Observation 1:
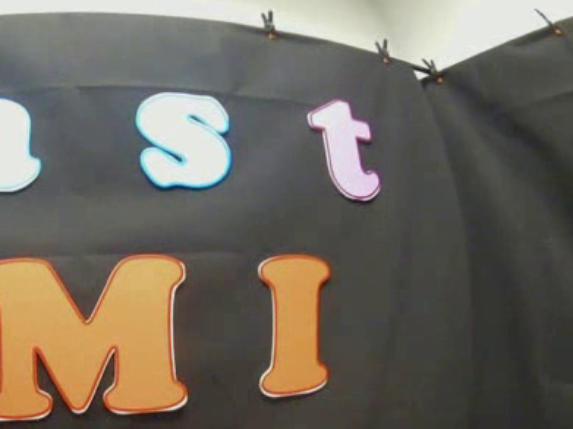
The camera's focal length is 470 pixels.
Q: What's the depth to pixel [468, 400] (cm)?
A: 118.8 cm
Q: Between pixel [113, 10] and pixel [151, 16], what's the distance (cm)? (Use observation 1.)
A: 12.8 cm
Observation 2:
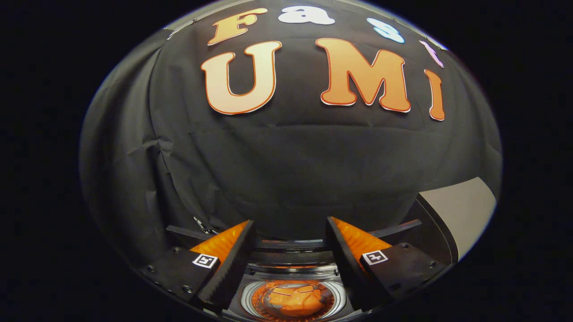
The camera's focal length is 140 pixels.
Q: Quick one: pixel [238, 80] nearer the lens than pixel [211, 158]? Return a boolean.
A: True
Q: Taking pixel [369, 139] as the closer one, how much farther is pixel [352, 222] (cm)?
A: 19.7 cm
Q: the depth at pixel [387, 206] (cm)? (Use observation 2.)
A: 60.6 cm
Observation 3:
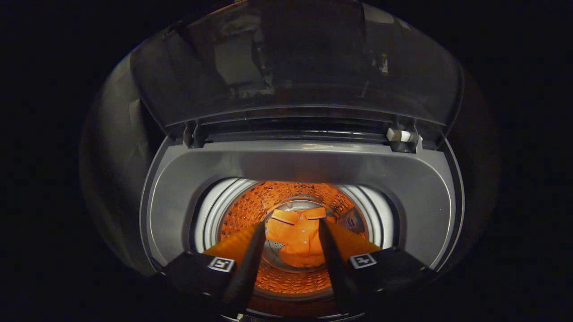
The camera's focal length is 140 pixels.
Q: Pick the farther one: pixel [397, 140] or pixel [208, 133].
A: Pixel [208, 133]
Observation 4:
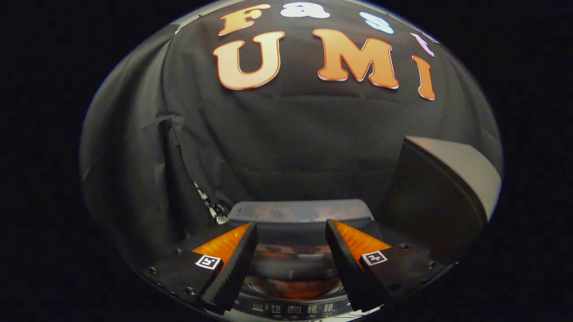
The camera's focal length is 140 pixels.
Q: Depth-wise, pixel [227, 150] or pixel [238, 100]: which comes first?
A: Pixel [238, 100]
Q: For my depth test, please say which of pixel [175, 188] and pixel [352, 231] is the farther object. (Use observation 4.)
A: Pixel [175, 188]
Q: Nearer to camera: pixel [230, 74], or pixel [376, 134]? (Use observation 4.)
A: Pixel [230, 74]
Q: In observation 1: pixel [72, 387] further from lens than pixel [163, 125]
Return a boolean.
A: False
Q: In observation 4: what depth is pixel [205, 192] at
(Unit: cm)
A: 76.0 cm
